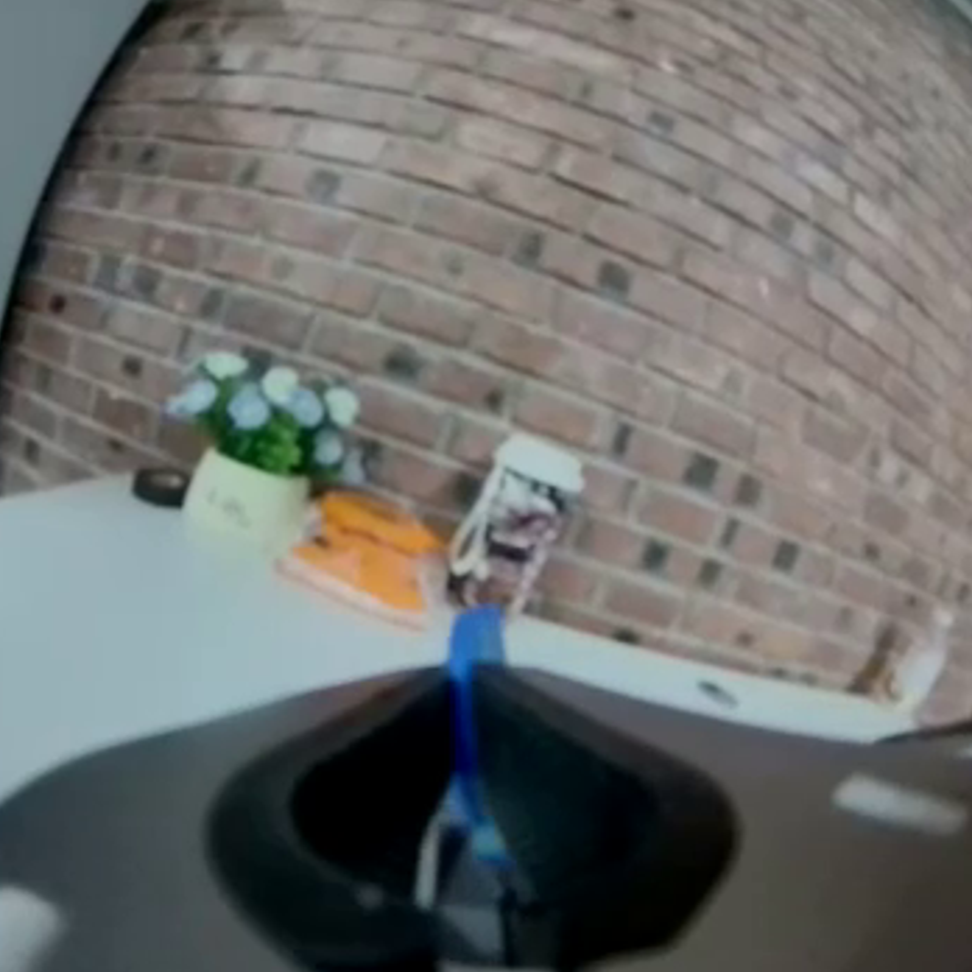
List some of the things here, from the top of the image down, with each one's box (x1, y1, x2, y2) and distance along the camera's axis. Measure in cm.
potted artificial flower: [168, 352, 360, 547], 35.5 cm
black tape roll: [131, 469, 190, 508], 38.4 cm

